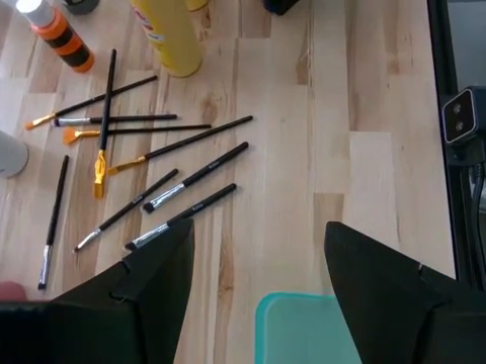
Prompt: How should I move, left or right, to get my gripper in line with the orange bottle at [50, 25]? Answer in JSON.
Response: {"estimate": "left"}

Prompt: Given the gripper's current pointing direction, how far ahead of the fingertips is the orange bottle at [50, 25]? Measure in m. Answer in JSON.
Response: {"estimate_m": 0.280}

